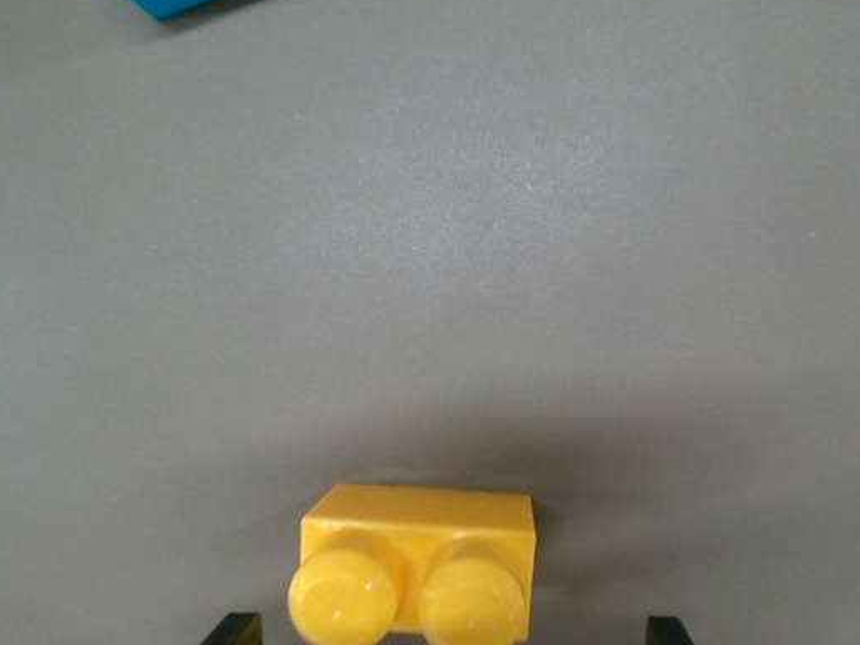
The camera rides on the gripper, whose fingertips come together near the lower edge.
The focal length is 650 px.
I need to point straight at the small orange-yellow two-stud plastic block located at (431,562). How much left/right, how much up/down?
=> 0.3 inches to the left and 0.6 inches up
